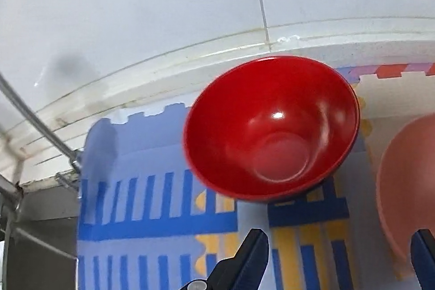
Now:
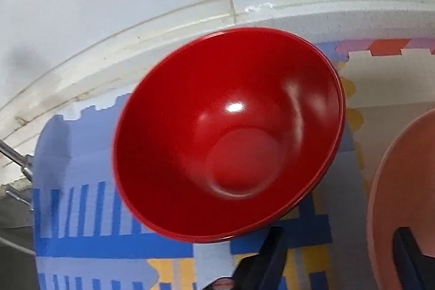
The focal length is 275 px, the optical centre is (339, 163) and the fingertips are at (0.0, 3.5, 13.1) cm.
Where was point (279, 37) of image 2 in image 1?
[312, 64]
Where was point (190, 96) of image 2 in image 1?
[241, 106]
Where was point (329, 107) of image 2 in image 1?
[348, 119]
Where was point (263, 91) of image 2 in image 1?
[298, 105]
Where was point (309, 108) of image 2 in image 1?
[333, 119]
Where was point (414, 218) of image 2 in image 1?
[411, 199]
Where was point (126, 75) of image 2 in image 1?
[173, 88]
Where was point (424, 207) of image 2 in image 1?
[419, 191]
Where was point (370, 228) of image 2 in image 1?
[379, 207]
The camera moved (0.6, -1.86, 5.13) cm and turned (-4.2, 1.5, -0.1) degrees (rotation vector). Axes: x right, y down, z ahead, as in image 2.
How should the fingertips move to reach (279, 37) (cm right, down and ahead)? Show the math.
Same point in image 1: (312, 64)
Lens distortion: too large to triangulate
Depth ≈ 13.2 cm
Right of the camera ≈ -3.2 cm
Down from the camera ≈ -6.7 cm
Offset = (right, down, depth) - fingertips = (-3.2, -6.7, 13.2) - (0.0, 3.5, 13.1) = (-3.2, -10.2, 0.1) cm
Between the fingers? no
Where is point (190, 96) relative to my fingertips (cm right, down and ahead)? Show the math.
Same point in image 1: (241, 106)
Lens distortion: too large to triangulate
Depth ≈ 13.9 cm
Right of the camera ≈ -8.6 cm
Down from the camera ≈ -3.9 cm
Offset = (right, down, depth) - fingertips = (-8.6, -3.9, 13.9) - (0.0, 3.5, 13.1) = (-8.6, -7.4, 0.8) cm
Between the fingers? no
